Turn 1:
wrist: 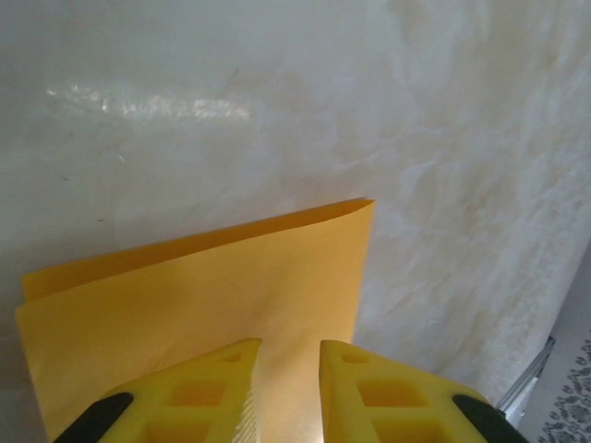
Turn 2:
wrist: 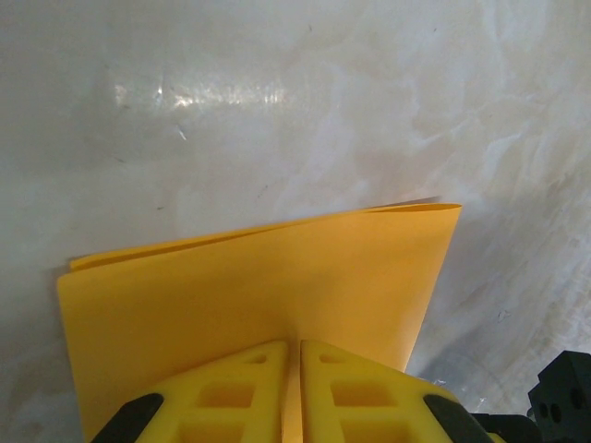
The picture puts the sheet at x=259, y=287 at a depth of 7.9 centimeters.
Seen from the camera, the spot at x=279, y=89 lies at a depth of 6.5 centimeters.
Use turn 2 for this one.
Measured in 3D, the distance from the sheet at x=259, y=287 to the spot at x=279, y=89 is 4.0 centimeters.
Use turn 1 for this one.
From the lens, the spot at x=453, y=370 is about 26.7 centimeters away.
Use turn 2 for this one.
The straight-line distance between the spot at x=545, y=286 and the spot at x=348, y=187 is 19.0 centimeters.
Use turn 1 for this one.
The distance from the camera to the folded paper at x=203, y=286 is 8.6 centimeters.
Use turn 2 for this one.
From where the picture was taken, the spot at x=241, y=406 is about 7.0 centimeters away.
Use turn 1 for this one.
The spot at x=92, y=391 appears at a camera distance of 7.6 centimeters.
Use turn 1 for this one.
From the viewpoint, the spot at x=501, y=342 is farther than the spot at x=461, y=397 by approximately 27.6 centimeters.
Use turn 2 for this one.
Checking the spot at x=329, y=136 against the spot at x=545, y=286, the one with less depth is the spot at x=329, y=136.
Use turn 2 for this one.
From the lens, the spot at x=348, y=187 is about 8.5 centimeters away.
